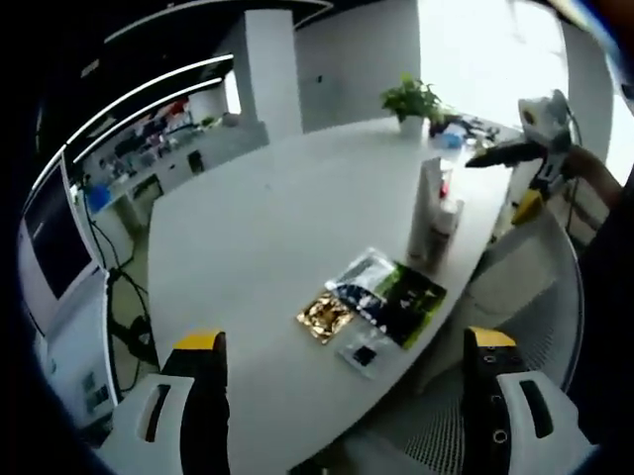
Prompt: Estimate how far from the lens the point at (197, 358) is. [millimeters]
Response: ~70 millimeters

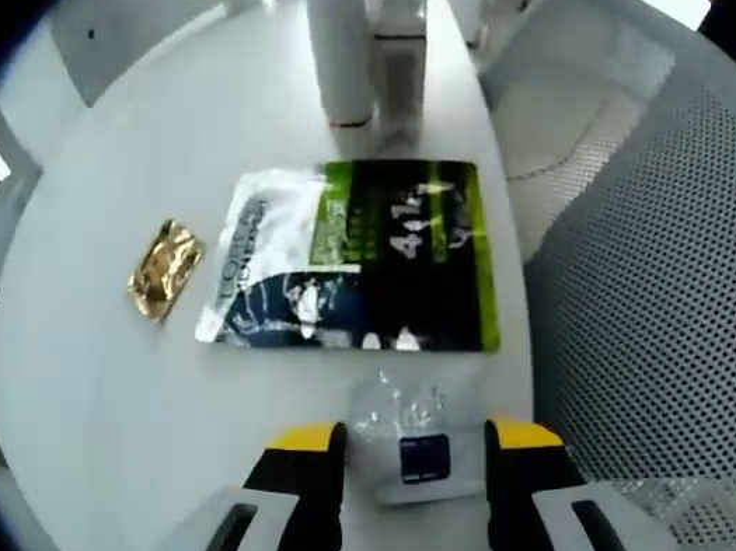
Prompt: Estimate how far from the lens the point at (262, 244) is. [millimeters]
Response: ~164 millimeters

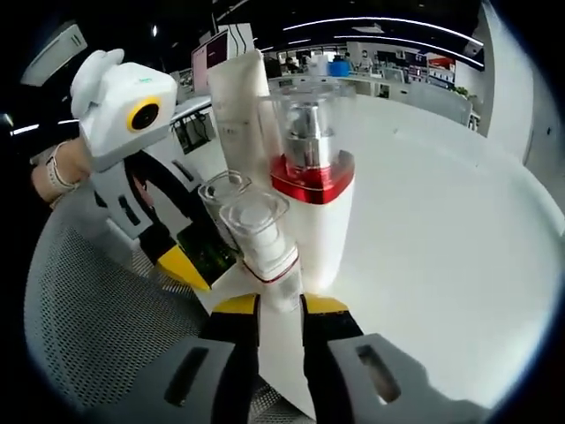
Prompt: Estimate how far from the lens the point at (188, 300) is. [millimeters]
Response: ~178 millimeters

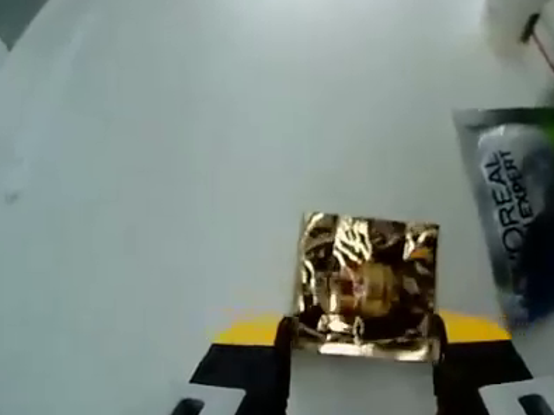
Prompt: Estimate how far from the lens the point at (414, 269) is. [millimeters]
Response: ~117 millimeters

